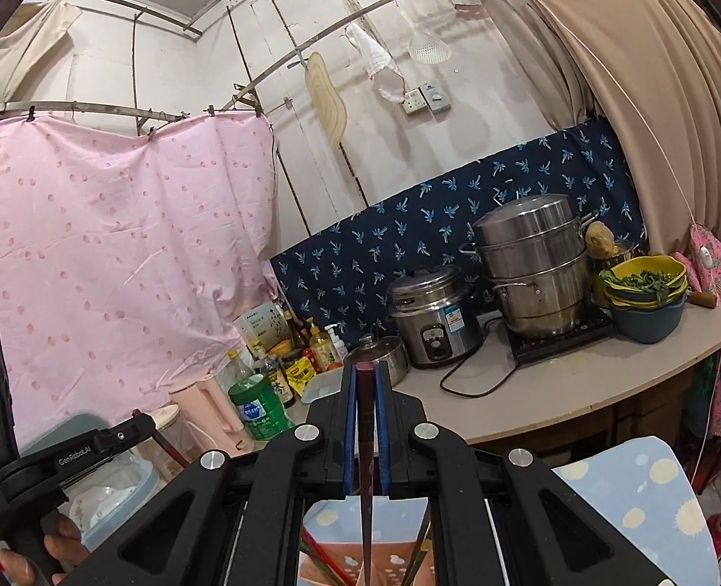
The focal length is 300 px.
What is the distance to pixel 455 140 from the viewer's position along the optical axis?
99.6 centimetres

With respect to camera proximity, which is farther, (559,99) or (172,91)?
(172,91)

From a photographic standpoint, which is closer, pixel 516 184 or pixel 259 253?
pixel 516 184

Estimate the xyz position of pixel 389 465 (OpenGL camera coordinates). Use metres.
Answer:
(0.007, -0.044, -0.069)

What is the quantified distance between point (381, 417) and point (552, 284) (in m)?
0.652

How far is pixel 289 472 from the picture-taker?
6.2cm

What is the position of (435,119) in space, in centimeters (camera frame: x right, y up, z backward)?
(28.2, 65.8, -99.9)

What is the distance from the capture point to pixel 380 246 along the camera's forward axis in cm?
108.6

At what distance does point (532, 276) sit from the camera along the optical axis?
0.593 metres

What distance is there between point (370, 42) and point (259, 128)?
611 millimetres

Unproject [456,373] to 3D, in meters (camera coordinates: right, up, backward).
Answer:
(0.258, -0.215, -0.770)

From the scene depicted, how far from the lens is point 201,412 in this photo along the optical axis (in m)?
0.616

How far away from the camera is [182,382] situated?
65.3cm

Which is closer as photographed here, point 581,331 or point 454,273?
point 581,331

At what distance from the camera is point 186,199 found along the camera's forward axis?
92.2cm

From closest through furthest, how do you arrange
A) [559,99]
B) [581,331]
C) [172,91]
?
[581,331], [559,99], [172,91]

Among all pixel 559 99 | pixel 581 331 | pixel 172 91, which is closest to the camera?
pixel 581 331

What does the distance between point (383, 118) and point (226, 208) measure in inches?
27.39

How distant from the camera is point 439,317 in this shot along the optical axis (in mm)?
794

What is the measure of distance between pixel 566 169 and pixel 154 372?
1.411 meters

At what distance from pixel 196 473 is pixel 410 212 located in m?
1.030

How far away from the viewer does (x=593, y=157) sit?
69.7cm

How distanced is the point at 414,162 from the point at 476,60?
1.726 ft
